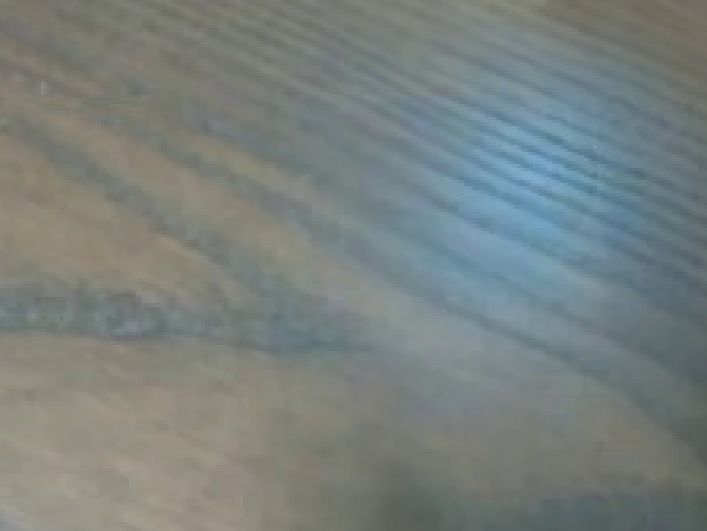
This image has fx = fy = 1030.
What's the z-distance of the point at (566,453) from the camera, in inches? approximately 7.4 inches
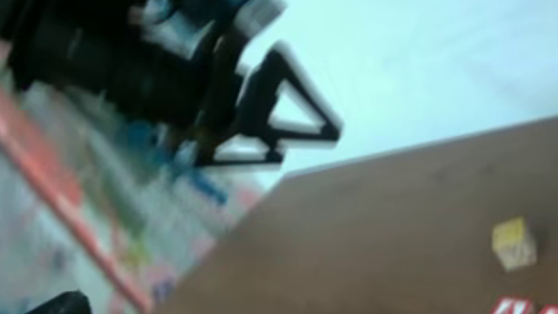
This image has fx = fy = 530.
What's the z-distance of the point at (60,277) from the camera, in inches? approximately 47.2 inches
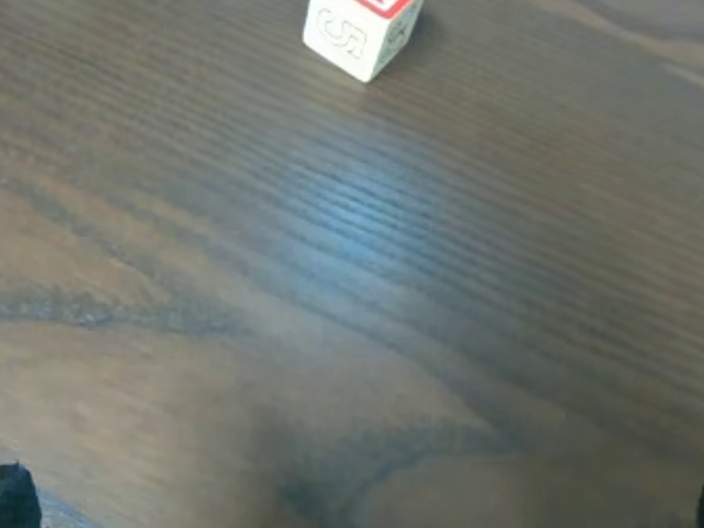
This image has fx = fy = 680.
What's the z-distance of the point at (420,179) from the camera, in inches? approximately 9.0 inches
